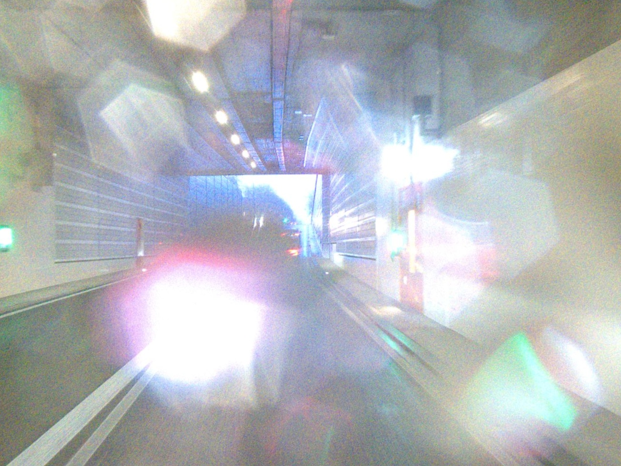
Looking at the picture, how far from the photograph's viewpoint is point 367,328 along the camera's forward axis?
39.8ft

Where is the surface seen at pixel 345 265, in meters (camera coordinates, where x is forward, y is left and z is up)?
(31.98, -1.47, -1.29)

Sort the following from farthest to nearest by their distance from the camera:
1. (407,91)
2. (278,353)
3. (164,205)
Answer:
(164,205) → (407,91) → (278,353)

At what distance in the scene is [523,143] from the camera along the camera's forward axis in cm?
896

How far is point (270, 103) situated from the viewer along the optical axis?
22.5 meters

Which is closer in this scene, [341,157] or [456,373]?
[456,373]

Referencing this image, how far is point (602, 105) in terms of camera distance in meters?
6.84

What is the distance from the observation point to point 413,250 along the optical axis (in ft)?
52.7

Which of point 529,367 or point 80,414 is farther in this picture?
point 529,367

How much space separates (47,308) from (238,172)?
1255 inches

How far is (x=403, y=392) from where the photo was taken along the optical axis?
7.40m

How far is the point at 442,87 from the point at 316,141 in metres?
19.2

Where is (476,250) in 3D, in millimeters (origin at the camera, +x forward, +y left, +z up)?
(10983, -2360, -233)

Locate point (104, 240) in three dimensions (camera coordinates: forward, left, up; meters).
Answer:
(25.78, 6.97, -0.25)

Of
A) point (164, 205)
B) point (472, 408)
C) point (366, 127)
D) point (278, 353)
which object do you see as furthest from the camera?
point (164, 205)

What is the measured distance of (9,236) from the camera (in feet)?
55.6

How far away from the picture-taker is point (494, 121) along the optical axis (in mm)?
9954

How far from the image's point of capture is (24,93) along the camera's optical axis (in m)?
18.4

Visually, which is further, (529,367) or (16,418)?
(529,367)

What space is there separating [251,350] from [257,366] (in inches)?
57.1

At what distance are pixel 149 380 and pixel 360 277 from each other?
1720 centimetres

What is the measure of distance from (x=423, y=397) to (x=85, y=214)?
18.2 metres

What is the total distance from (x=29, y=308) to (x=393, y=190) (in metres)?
8.36
